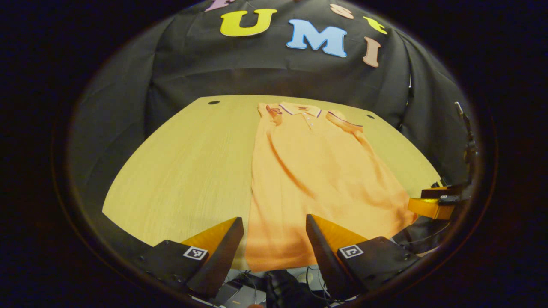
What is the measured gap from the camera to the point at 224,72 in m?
0.643

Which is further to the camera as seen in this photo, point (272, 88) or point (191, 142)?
point (272, 88)

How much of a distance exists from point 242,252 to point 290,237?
0.076 metres

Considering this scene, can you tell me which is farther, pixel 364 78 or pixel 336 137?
pixel 364 78

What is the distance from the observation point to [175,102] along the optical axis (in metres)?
0.694

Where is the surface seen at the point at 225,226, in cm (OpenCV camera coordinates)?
(-4.8, 7.9, 11.4)

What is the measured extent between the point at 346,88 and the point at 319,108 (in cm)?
39.6

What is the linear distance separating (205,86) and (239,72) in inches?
9.25

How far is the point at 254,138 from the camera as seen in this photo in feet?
1.207

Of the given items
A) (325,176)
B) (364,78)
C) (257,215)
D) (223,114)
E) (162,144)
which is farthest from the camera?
(364,78)

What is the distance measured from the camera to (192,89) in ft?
2.212

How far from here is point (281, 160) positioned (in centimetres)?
29.8

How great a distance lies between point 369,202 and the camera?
0.216 metres

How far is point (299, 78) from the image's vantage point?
2.287 ft

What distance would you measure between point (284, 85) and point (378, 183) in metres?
0.764

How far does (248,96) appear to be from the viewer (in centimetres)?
71.5

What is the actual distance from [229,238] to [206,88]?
916mm

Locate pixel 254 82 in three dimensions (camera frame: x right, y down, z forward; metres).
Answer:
(-0.119, -0.511, 0.710)

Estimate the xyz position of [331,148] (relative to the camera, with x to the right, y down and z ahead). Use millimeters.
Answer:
(158, -27, 354)

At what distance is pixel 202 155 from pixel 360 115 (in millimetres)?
829

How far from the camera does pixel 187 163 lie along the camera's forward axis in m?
0.273

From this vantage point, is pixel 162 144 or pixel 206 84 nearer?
pixel 162 144

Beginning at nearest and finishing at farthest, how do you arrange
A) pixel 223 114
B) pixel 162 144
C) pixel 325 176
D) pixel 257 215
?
pixel 257 215 → pixel 325 176 → pixel 162 144 → pixel 223 114
